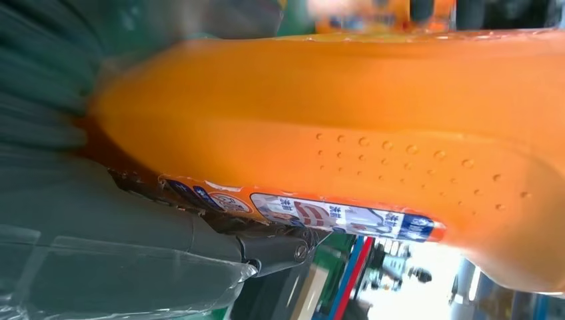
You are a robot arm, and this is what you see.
Operator: What is the depth value of pixel <340, 253>?
Robot: 275 centimetres.
